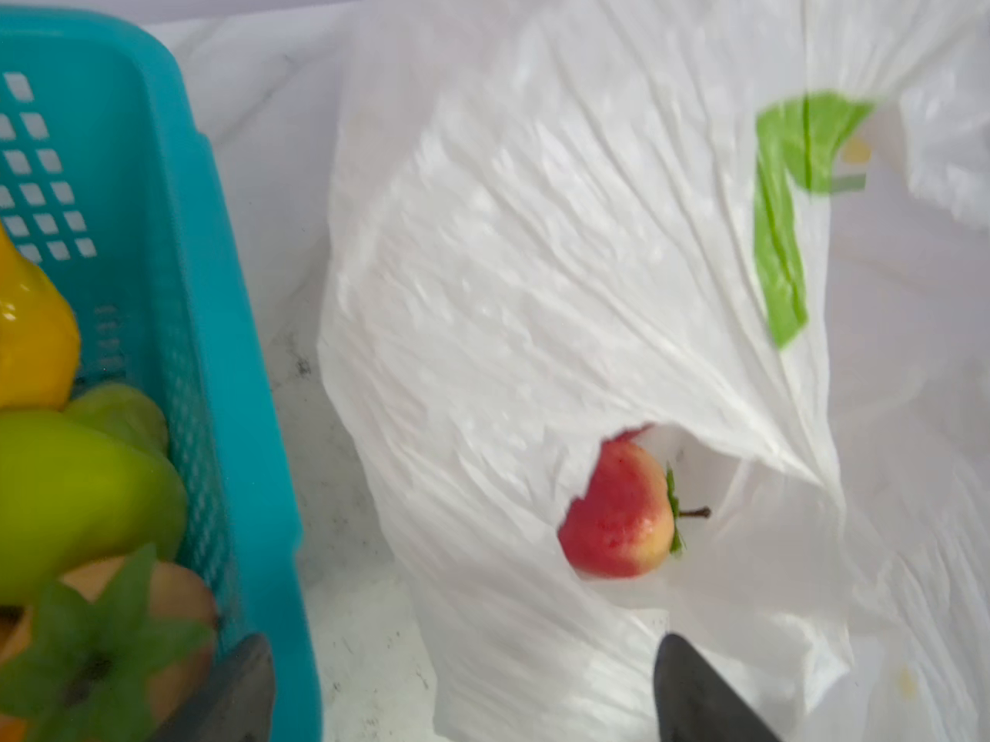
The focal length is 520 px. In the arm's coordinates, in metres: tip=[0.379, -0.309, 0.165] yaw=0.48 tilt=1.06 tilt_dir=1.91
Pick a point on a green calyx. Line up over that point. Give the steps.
Green calyx: pixel (75, 683)
Going straight down, the gripper lands at: (378, 705)
Offset right in the image ≈ -0.080 m
Offset up in the image ≈ 0.001 m
Image right, in the arm's axes = (cos(yaw), sin(yaw)) = (cos(0.48), sin(0.48)) = (0.887, 0.462)
Image up, in the arm's axes = (-sin(yaw), cos(yaw)) = (-0.462, 0.887)
Move = offset right × image right + offset up × image up = -0.080 × (0.887, 0.462) + 0.001 × (-0.462, 0.887) = (-0.071, -0.036) m
New position = tip + move = (0.379, -0.309) + (-0.071, -0.036) = (0.308, -0.345) m
Distance to move = √((-0.071)² + (-0.036)²) = 0.080 m
Lined up before moving (within 0.02 m)? 0.080 ≥ 0.02, so no
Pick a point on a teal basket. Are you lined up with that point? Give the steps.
Teal basket: pixel (59, 90)
Going straight down, the gripper lands at: (378, 705)
Offset right in the image ≈ -0.147 m
Offset up in the image ≈ 0.184 m
Image right, in the arm's axes = (cos(yaw), sin(yaw)) = (cos(0.48), sin(0.48)) = (0.887, 0.462)
Image up, in the arm's axes = (-sin(yaw), cos(yaw)) = (-0.462, 0.887)
Move = offset right × image right + offset up × image up = -0.147 × (0.887, 0.462) + 0.184 × (-0.462, 0.887) = (-0.215, 0.095) m
New position = tip + move = (0.379, -0.309) + (-0.215, 0.095) = (0.164, -0.214) m
Distance to move = √((-0.215)² + 0.095²) = 0.235 m
Lined up (within 0.02 m)? 0.235 ≥ 0.02, so no
